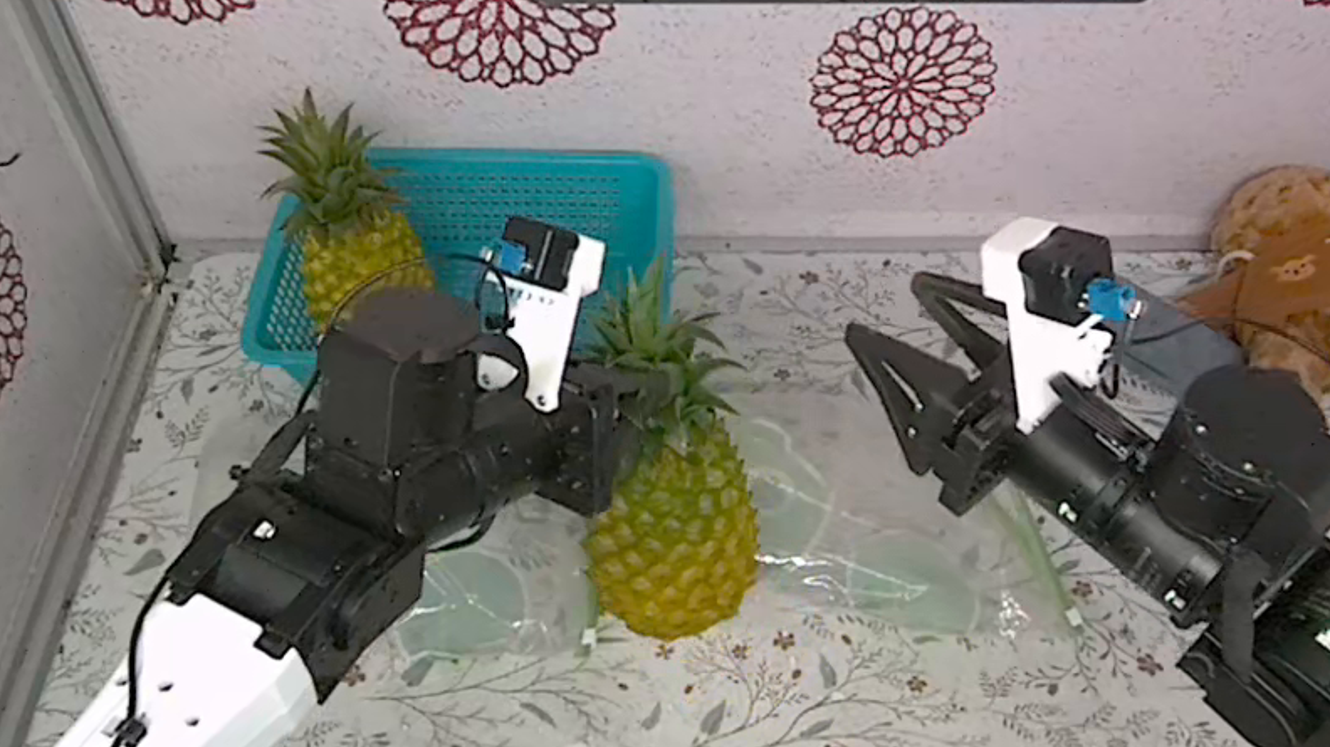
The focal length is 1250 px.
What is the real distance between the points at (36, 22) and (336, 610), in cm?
76.2
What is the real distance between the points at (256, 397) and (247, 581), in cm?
65.6
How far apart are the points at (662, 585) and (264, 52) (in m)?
0.646
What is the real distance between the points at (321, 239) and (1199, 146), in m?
0.817
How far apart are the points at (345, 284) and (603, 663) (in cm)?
38.3
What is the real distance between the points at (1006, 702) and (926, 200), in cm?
53.1
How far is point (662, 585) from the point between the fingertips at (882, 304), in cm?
23.6
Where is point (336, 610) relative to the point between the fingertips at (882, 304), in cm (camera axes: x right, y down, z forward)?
-24.2, 13.1, -12.9
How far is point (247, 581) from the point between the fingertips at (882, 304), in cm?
33.0
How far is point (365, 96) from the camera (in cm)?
113.8
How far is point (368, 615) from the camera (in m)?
0.525
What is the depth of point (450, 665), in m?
0.957
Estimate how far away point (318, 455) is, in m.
0.547
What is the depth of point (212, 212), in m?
1.238
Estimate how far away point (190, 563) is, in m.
0.509
